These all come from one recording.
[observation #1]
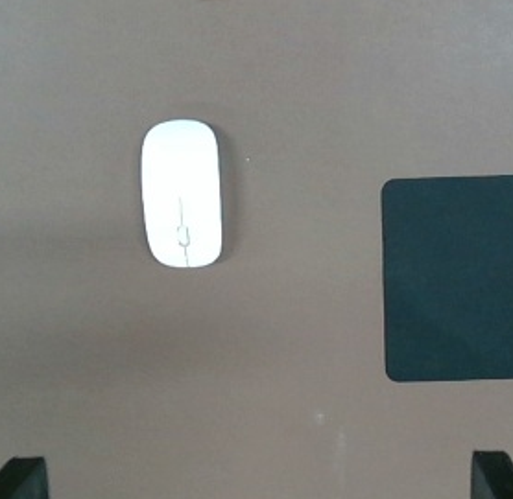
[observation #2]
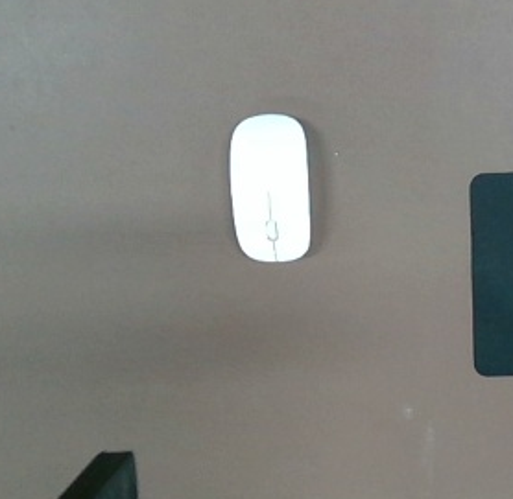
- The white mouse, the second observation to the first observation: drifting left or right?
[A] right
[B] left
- [B] left
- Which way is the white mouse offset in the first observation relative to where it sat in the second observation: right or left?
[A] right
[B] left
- [B] left
